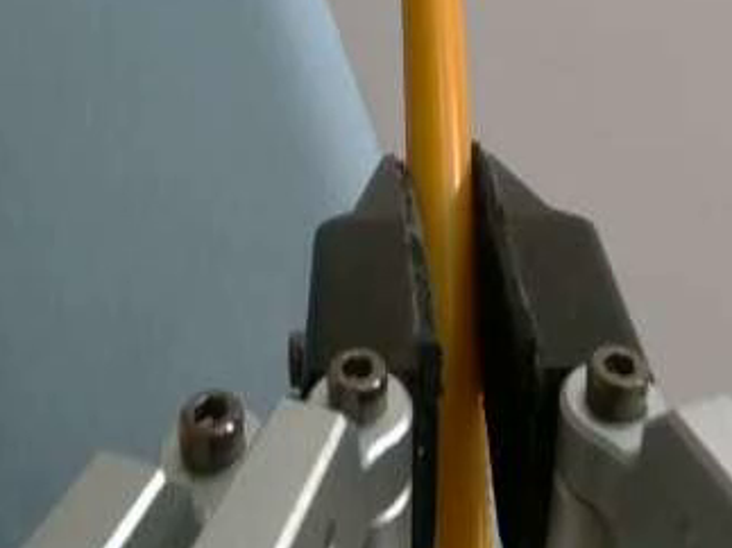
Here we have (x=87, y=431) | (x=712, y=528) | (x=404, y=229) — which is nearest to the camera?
(x=712, y=528)

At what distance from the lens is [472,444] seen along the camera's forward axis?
12.3 centimetres

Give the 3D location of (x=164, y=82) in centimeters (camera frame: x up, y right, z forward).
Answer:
(10.3, -14.4, 52.1)

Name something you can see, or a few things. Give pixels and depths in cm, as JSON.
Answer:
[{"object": "yellow bar", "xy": [433, 123], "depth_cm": 12.8}]

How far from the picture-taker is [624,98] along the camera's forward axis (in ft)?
2.092

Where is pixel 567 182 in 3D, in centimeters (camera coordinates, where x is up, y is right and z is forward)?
(6.1, 17.7, 64.4)

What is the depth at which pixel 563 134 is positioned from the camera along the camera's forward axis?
642mm

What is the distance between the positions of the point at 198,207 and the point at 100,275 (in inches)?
3.02

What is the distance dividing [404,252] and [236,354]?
0.418 m

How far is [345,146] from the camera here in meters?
0.549

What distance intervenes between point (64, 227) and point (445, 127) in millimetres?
451

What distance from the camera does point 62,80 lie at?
1.711 feet

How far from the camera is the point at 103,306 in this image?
1.692 ft

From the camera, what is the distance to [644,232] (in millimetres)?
637

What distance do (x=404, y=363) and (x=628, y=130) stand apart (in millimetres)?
599

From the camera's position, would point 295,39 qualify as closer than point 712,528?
No

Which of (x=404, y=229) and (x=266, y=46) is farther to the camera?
(x=266, y=46)

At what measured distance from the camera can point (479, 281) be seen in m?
0.124
